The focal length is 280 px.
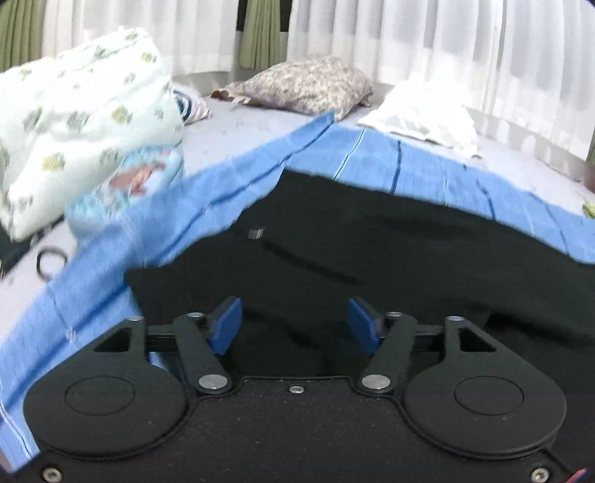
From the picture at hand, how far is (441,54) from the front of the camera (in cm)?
109.7

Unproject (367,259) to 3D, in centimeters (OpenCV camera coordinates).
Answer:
(7.1, 2.7, 26.9)

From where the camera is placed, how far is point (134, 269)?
0.666 feet

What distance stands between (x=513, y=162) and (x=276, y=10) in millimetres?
1497

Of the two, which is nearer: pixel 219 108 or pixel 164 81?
pixel 164 81

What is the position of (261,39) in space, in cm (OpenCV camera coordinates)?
(-19.8, -111.7, 131.6)

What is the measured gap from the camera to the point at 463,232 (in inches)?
13.68

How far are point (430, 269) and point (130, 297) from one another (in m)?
0.30

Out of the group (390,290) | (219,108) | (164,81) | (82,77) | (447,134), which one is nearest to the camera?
(390,290)

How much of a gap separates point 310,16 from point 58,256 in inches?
66.50

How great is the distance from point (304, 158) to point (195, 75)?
1121mm

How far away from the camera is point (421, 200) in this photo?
1.317 feet

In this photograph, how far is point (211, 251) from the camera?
235 millimetres

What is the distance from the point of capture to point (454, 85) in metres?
1.16

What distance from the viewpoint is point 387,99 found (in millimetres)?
900

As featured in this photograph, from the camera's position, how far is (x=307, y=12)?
1251mm

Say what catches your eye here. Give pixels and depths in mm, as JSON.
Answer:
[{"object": "floral pillow", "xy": [305, 85], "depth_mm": 902}, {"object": "blue checked sheet", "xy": [409, 164], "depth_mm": 542}, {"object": "white patterned quilt", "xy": [74, 111], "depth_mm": 313}, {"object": "white cloth", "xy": [420, 115], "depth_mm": 831}, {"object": "small metal fastener", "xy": [255, 232], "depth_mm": 295}]

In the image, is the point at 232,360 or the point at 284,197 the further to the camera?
the point at 284,197
